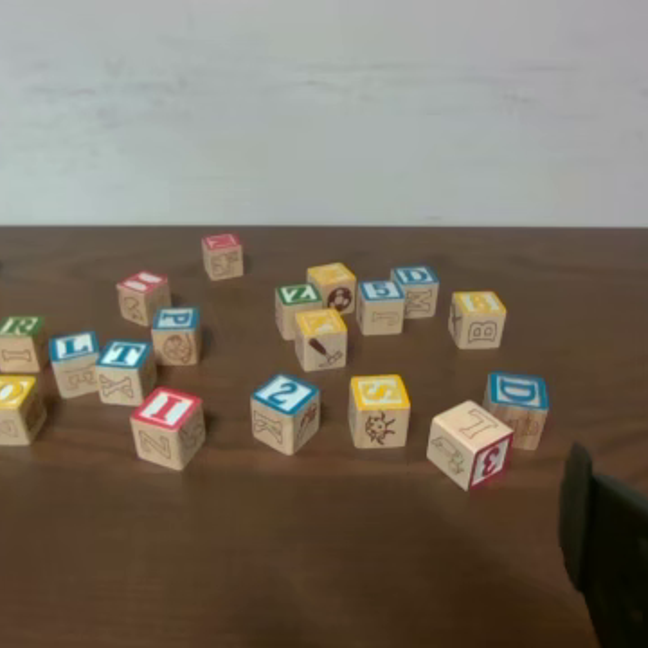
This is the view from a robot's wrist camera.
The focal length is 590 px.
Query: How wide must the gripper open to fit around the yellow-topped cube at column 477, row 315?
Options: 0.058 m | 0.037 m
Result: 0.037 m
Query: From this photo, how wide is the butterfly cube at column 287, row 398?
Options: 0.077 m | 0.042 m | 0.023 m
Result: 0.042 m
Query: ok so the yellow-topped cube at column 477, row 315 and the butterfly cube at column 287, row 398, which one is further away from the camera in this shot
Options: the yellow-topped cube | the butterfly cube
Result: the yellow-topped cube
